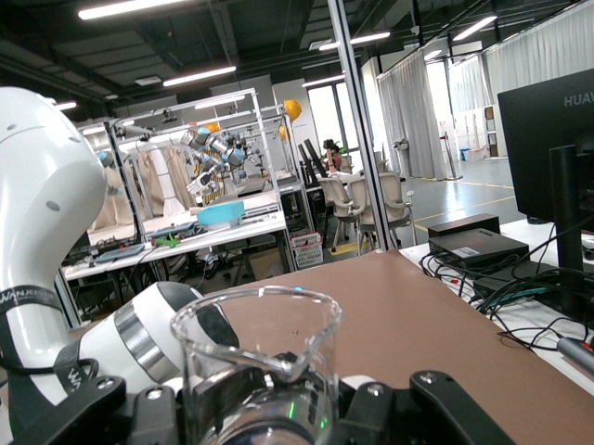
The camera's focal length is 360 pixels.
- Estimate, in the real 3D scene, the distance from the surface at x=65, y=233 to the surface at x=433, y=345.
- 64.1 cm or so.
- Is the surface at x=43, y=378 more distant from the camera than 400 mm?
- no
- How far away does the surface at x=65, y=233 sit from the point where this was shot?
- The surface at x=65, y=233 sits about 37.7 cm away.
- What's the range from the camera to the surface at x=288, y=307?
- It's about 15.5 cm away.
